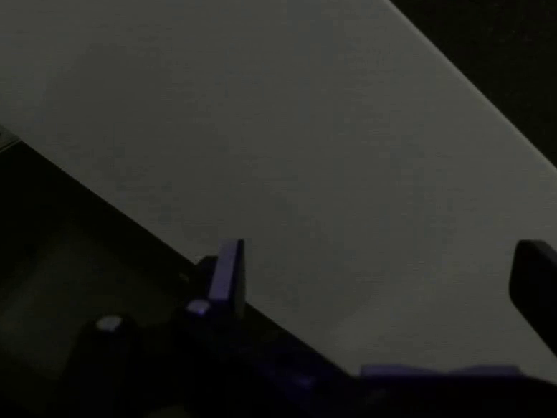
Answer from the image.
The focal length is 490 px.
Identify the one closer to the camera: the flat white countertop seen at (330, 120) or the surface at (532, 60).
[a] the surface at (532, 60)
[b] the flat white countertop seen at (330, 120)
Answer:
[b] the flat white countertop seen at (330, 120)
